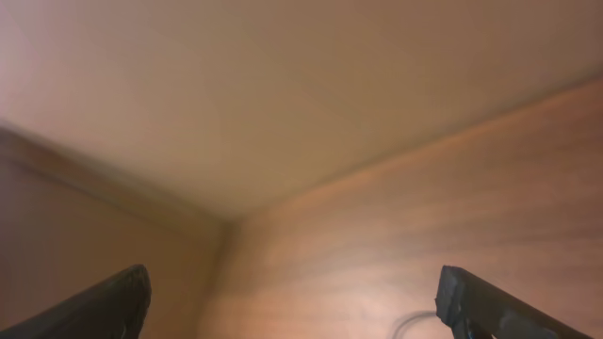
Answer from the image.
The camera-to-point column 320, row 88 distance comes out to 57.1 centimetres.
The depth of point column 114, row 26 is 53.3 centimetres.
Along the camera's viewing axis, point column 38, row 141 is 86.4 centimetres out.
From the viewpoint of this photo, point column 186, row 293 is 99.3 centimetres away.
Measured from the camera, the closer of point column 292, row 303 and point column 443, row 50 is point column 443, row 50.
